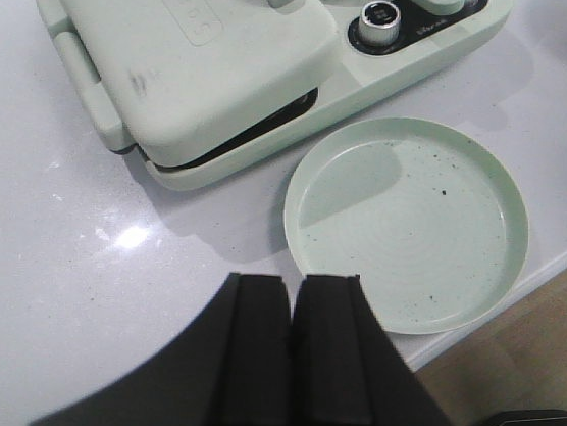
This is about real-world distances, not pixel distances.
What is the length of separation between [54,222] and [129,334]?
121 mm

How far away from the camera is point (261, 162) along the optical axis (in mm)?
437

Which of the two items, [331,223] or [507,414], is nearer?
[331,223]

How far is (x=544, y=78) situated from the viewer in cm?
46.0

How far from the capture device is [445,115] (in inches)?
17.63

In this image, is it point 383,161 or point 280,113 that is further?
point 383,161

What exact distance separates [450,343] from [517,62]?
27.9cm

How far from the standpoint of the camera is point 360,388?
78 millimetres

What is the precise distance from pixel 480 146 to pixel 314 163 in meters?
0.136

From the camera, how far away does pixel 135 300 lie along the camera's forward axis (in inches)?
15.33

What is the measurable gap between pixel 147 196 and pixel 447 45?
0.281 m

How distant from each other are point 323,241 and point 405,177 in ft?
0.295

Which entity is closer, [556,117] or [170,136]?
[170,136]

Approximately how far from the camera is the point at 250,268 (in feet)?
1.298

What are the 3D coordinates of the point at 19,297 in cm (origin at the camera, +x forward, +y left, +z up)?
(39.5, 20.3, -6.5)

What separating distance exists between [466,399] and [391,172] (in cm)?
83.0

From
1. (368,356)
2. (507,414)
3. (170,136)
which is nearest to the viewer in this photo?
(368,356)

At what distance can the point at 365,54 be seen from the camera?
406mm

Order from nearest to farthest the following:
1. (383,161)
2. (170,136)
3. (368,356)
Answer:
(368,356) → (170,136) → (383,161)

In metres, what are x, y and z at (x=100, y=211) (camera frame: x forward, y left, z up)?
(0.426, 0.154, 0.001)

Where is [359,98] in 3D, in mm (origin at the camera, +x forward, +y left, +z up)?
(402, -62, 93)

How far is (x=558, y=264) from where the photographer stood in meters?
0.383

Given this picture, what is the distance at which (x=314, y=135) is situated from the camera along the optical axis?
1.459 ft
